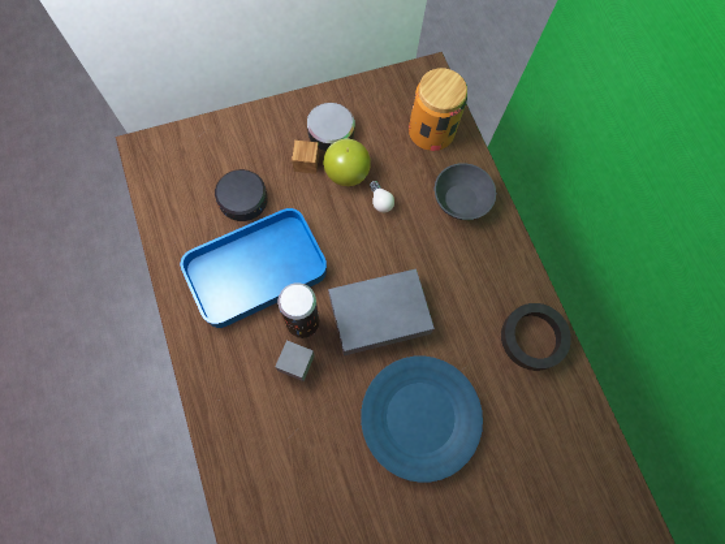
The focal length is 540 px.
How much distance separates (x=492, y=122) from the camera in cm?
203.0

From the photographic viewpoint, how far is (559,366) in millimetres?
877

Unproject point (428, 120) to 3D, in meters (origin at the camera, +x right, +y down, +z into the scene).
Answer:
(0.111, -0.254, 0.909)

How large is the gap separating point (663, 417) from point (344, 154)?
2.865 feet

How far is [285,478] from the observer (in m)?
0.807

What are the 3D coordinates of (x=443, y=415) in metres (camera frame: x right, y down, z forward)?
(0.126, 0.224, 0.841)

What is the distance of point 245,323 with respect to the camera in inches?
34.64

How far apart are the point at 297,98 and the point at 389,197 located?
27.7 centimetres

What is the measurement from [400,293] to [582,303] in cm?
66.4

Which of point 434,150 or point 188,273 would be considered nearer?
point 188,273

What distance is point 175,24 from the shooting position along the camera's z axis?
37.10 inches

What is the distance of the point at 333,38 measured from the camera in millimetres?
1102

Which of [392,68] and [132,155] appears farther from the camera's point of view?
[392,68]

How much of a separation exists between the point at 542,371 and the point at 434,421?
19.6 cm

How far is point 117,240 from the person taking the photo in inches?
71.79

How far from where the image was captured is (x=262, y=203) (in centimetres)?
91.8

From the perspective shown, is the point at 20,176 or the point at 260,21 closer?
the point at 260,21
